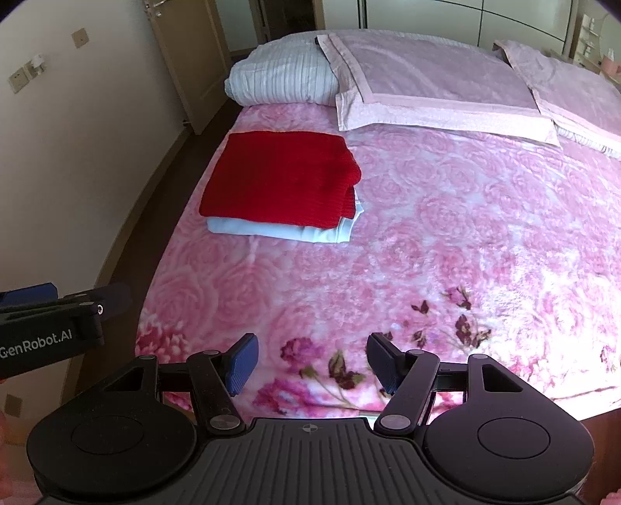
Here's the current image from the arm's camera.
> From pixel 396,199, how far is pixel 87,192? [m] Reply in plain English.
The actual distance between pixel 396,199 and pixel 87,192 is close to 1.289 m.
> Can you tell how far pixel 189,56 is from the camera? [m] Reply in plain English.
The depth at pixel 189,56 is 1.361 m.
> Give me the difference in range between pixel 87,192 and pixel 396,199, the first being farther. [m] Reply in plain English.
The difference in camera distance, pixel 87,192 minus pixel 396,199, is 0.452 m.
